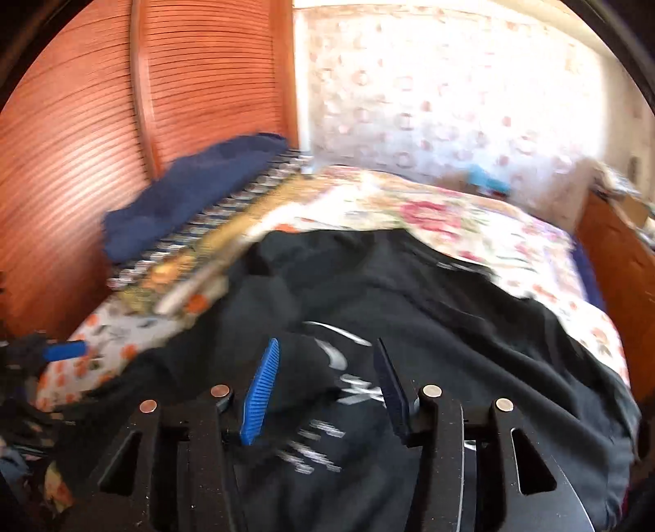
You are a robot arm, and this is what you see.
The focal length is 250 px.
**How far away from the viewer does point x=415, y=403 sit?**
6.6 centimeters

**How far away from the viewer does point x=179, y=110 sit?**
53.4 centimeters

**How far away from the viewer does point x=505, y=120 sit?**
107.8 centimeters

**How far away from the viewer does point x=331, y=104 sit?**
159.7 centimeters

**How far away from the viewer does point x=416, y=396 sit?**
6.8 centimeters

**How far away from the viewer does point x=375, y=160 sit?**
173.2 centimeters

